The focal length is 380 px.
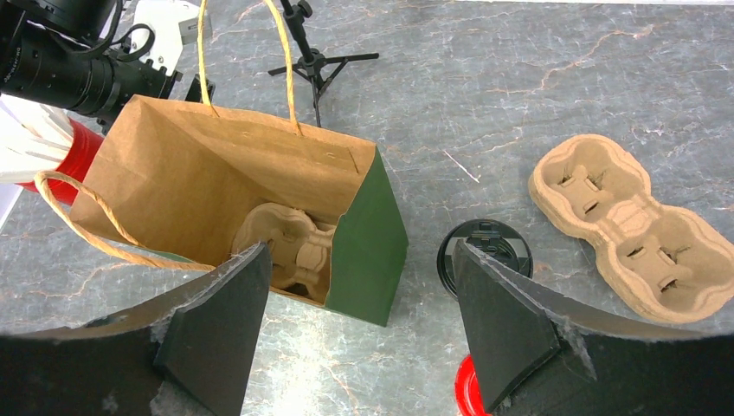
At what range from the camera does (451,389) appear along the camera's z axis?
42.5cm

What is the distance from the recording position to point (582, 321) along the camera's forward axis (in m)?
0.073

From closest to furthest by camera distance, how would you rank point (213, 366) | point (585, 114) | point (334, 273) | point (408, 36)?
point (213, 366) < point (334, 273) < point (585, 114) < point (408, 36)

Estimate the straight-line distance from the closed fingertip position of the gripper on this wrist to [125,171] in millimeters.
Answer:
255

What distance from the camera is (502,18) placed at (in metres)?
0.601

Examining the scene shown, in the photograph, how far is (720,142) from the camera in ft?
1.548

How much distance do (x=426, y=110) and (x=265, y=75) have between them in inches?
11.39

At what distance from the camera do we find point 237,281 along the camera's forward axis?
11.0 centimetres

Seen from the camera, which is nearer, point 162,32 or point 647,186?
point 162,32

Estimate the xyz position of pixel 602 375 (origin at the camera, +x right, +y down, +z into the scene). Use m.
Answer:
(0.036, 0.025, 0.056)

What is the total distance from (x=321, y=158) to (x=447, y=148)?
0.287m

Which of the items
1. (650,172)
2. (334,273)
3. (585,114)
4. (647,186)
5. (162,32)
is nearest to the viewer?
(334,273)

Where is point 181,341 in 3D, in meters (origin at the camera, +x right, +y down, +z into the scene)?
(-0.038, 0.027, 0.077)

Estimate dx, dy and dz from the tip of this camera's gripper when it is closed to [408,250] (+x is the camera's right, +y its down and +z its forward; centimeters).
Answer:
(5.9, 3.7, 34.2)

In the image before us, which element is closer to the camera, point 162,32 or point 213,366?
point 213,366

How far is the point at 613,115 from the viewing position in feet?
1.672

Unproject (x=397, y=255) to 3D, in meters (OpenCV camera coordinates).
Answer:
(0.036, 0.051, 0.413)

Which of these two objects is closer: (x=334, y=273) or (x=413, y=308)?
(x=334, y=273)

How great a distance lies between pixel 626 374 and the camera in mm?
52

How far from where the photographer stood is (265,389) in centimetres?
46.1

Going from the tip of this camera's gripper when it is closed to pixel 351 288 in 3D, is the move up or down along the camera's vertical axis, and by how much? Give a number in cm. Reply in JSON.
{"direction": "down", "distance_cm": 4.4}

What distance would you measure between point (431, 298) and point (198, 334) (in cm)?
40.7

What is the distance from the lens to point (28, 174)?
432 mm

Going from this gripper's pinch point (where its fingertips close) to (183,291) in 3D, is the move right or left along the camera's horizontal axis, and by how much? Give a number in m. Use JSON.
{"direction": "left", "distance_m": 0.045}

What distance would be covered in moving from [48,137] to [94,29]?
23.3 centimetres

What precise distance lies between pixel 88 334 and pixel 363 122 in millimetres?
539
